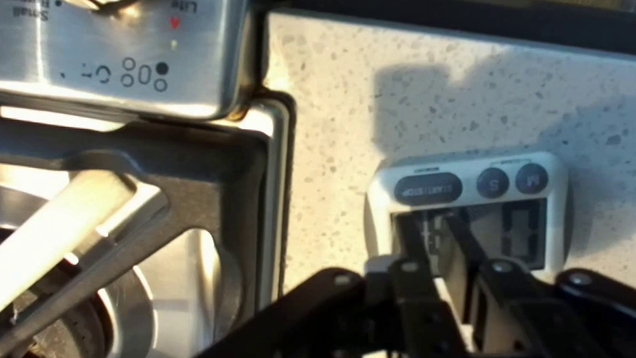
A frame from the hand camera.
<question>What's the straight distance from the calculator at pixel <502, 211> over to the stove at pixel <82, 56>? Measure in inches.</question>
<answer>Roughly 6.4in.</answer>
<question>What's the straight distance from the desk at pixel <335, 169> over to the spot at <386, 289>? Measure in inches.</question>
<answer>Roughly 3.3in.</answer>
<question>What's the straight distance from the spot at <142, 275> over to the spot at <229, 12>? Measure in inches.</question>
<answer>Roughly 6.5in.</answer>
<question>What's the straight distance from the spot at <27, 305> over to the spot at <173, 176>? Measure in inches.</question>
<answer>Roughly 5.2in.</answer>
